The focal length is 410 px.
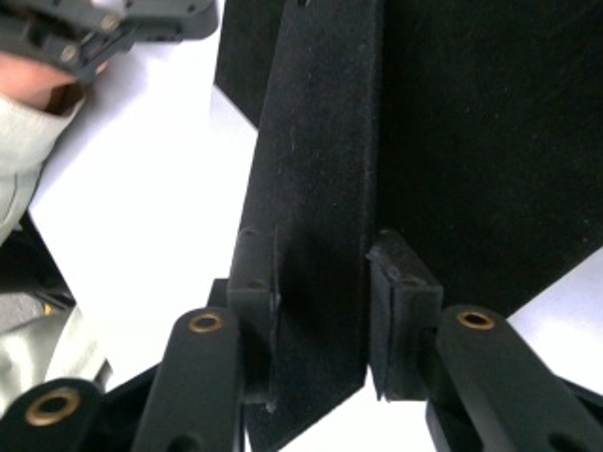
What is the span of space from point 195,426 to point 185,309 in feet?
0.580

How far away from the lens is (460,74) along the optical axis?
0.499ft

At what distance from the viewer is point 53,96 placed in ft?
0.830

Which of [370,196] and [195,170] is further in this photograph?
[195,170]

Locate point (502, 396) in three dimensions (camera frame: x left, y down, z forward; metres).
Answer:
(-0.027, 0.023, 0.055)

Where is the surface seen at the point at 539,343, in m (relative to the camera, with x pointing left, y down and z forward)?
(-0.078, 0.039, 0.137)

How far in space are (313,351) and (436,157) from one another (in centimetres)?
9.3

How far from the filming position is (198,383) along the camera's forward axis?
0.057 meters

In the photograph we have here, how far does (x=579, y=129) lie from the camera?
134 millimetres

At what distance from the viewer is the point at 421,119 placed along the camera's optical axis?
15.8 cm

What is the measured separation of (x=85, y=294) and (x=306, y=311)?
21.5 cm

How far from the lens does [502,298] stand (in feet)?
0.467

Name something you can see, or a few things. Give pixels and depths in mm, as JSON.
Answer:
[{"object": "black block", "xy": [319, 161], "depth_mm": 118}]

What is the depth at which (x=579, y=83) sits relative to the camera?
0.442 ft

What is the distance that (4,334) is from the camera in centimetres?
35.5

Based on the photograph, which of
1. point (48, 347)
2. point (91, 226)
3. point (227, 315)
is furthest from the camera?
point (48, 347)

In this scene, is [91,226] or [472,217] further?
[91,226]

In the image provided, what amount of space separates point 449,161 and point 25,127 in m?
0.237
